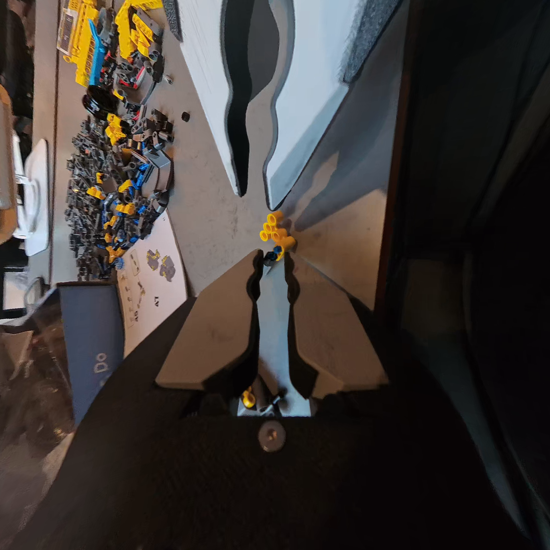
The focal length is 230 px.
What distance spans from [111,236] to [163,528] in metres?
0.335

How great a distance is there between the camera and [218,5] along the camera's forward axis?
7.7cm

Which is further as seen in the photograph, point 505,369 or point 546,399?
point 505,369

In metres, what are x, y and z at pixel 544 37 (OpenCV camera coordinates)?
(0.169, -0.149, 0.145)

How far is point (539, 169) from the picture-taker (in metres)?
0.134

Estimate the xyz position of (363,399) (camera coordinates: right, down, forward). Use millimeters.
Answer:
(23, 33, 60)

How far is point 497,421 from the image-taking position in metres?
0.148

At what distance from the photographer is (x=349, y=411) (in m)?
0.062

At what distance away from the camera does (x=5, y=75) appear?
1344 mm

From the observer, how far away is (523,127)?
0.500 ft

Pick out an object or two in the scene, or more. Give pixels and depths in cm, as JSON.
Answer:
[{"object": "small dark pin", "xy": [271, 258], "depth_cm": 14.8}]

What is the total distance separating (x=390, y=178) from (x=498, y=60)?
5.14 inches

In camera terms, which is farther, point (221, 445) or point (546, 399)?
point (546, 399)

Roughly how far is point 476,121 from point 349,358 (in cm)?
20.4

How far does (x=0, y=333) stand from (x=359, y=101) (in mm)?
426

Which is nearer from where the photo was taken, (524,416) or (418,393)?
(418,393)

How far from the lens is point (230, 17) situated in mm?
80

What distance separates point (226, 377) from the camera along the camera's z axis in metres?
0.067
